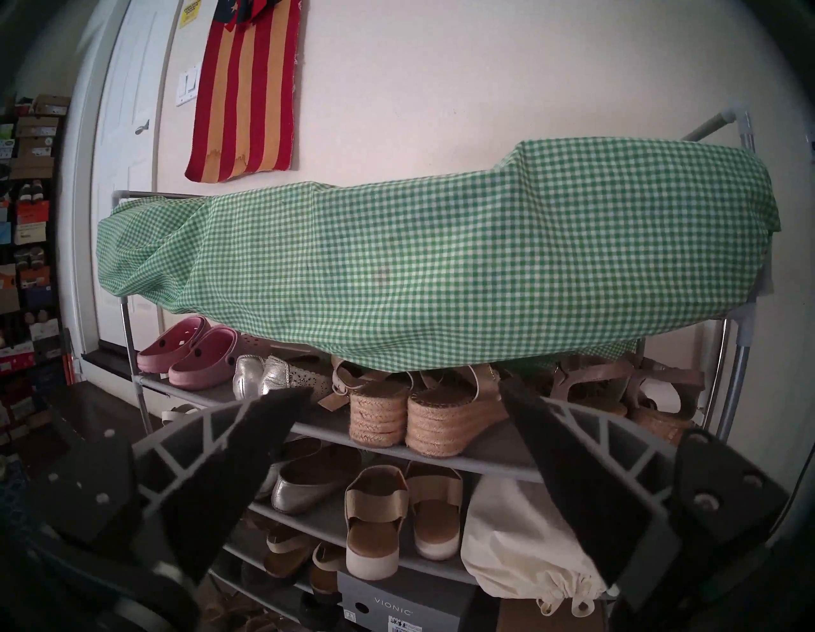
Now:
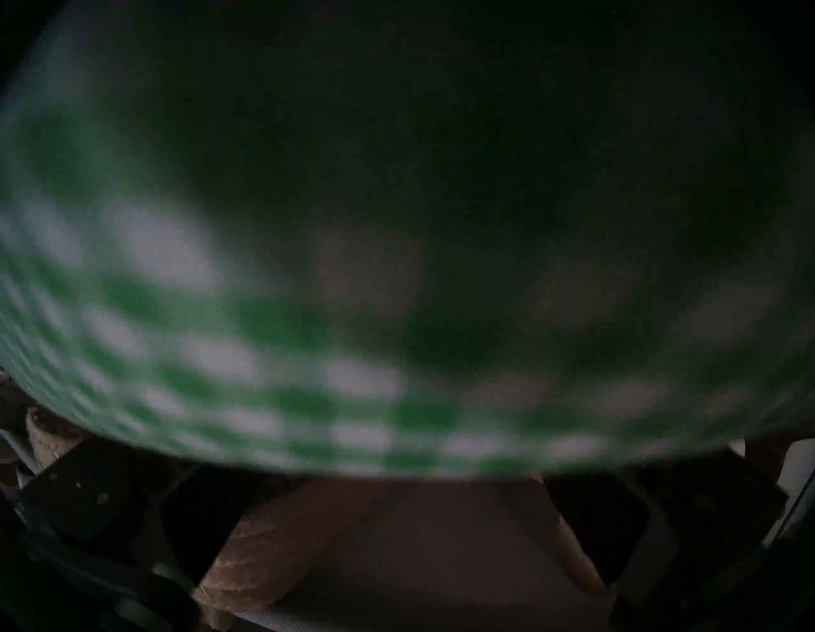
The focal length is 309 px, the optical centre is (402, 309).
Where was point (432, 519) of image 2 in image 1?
[507, 437]
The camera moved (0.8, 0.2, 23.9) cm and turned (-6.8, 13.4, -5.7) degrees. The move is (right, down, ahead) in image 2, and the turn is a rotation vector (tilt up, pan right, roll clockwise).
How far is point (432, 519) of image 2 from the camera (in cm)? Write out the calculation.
Match in image 1: (507, 437)
Lens distortion: too large to triangulate
Depth ~ 16.0 cm
